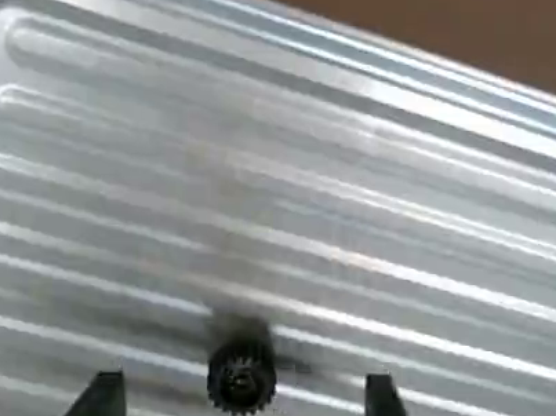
- how much further forward from the gripper tips to the gear
(in mm)
= 5
- How far in the gripper's pointing direction does the tray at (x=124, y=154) lie beyond the fingertips (mm)?
= 10
- For alignment with the tray, is a rightward move of the end effector required?
= No
- How much up-down offset separates the tray from the TCP's approach line in the tool frame (mm)? Positive means up.
= 69
- Q: in the gripper's own frame, how should the end effector translate to align with the gear (mm)? Positive means right and up.
= (-2, 0)
